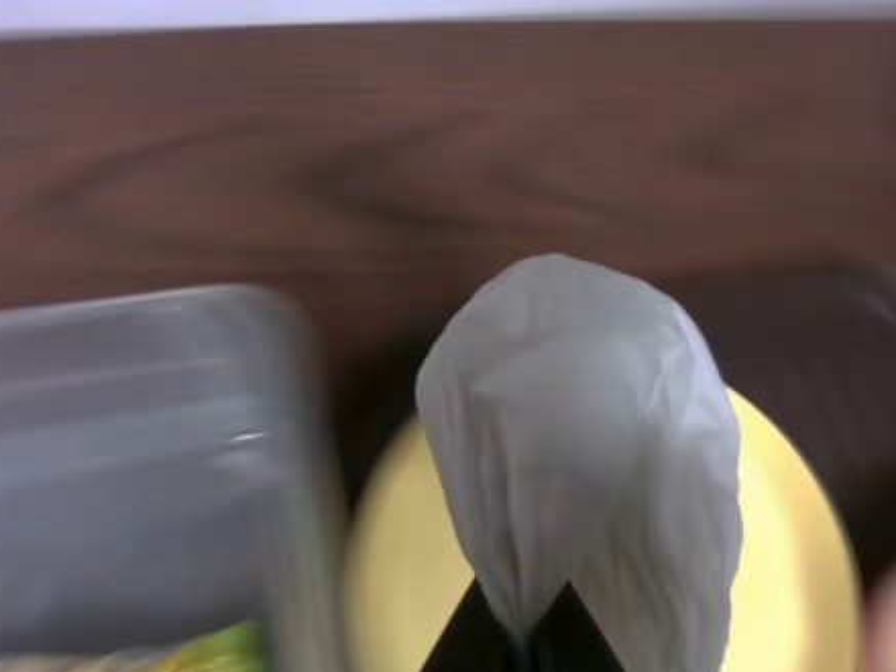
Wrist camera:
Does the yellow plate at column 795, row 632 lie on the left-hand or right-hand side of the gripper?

Easy: right.

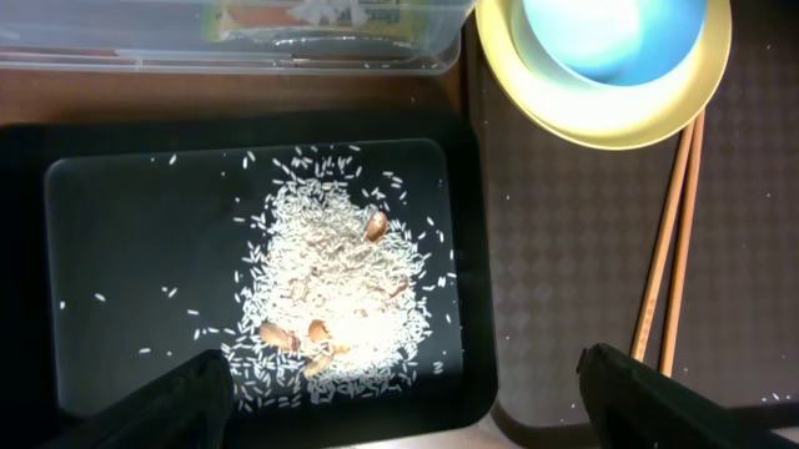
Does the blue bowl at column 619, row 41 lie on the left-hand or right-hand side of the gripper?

Easy: right.

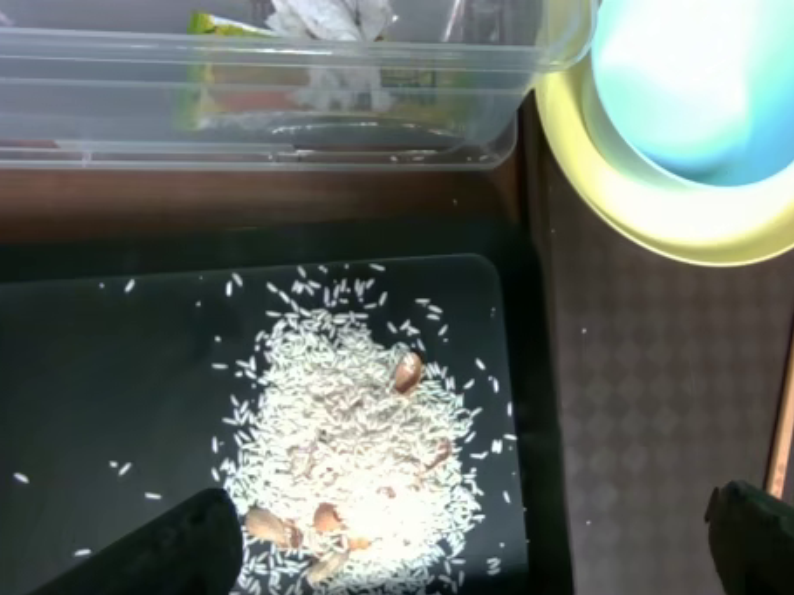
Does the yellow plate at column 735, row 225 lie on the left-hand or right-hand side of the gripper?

Easy: right.

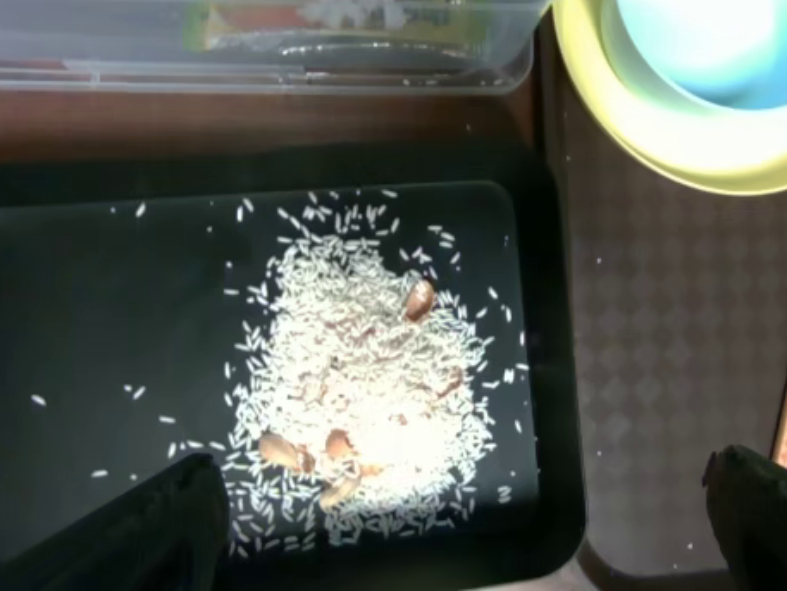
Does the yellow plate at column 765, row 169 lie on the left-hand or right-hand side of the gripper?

Easy: right.

